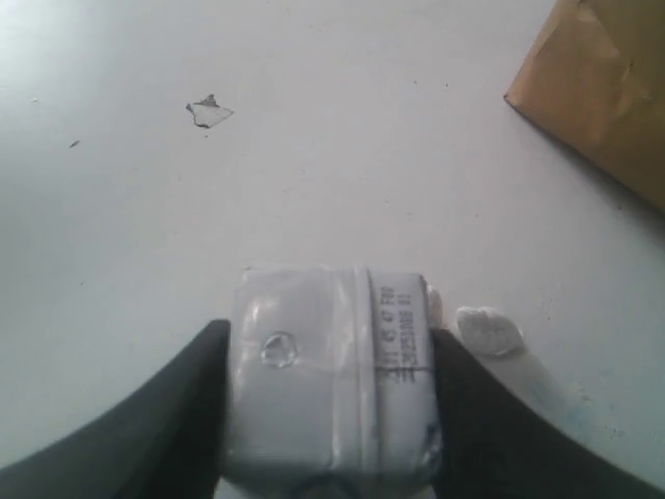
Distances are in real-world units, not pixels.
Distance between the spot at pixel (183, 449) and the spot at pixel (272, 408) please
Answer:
20mm
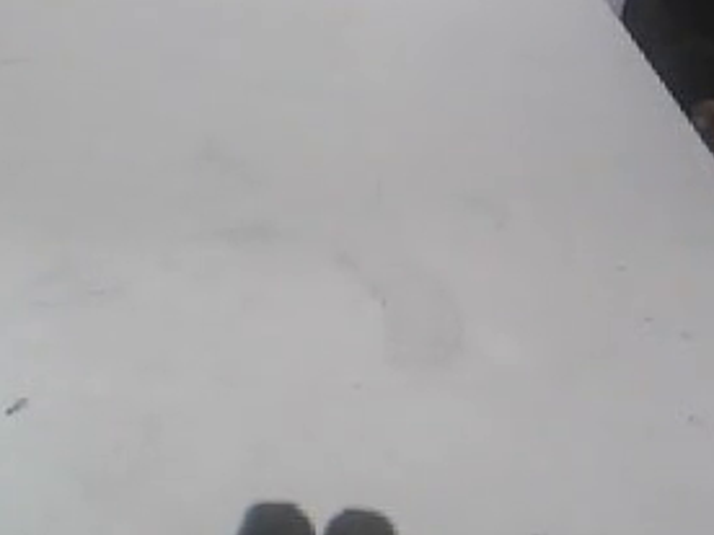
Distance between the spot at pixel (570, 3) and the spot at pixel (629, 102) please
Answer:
89mm
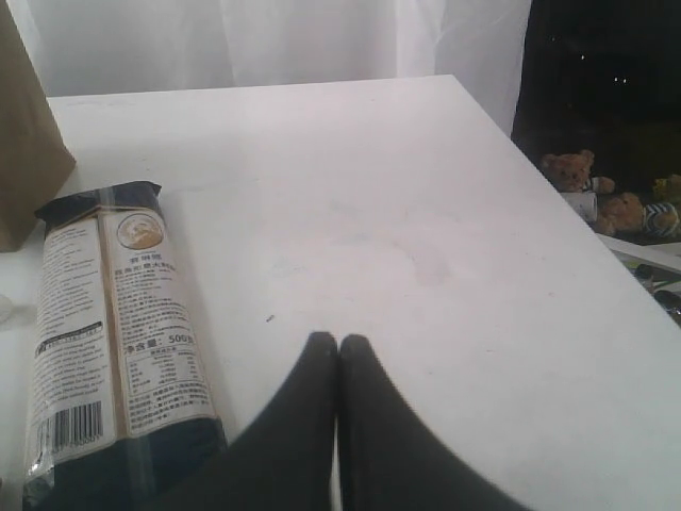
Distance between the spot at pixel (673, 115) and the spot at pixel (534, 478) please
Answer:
2274mm
